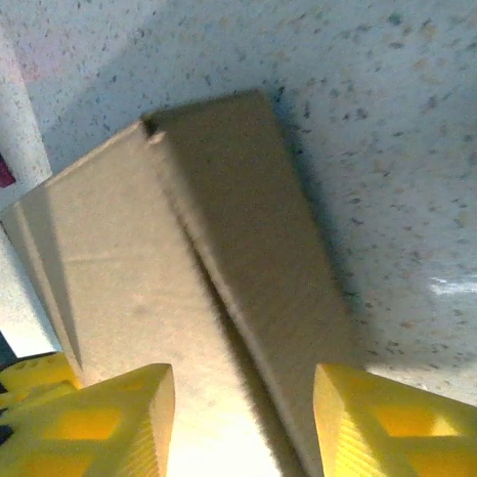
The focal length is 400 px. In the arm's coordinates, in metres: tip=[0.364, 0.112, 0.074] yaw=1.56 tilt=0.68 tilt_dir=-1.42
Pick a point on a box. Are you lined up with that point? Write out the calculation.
Box: at (134, 284)
Going straight down, the gripper lands at: (362, 255)
Offset right in the image: about -0.060 m
Offset up in the image: about -0.008 m
Image right, in the arm's axes = (cos(yaw), sin(yaw)) = (cos(1.56), sin(1.56)) = (0.011, 1.000)
Image up, in the arm's axes = (-sin(yaw), cos(yaw)) = (-1.000, 0.011)
Move = offset right * image right + offset up * image up = -0.060 * (0.011, 1.000) + (-0.008) * (-1.000, 0.011) = (0.007, -0.060) m
Goal = tip + move = (0.364, 0.112) + (0.007, -0.060) = (0.371, 0.052) m
Length of the move = sqrt(0.007^2 + (-0.060)^2) = 0.060 m
Lined up (within 0.02 m)? 0.060 >= 0.02, so no
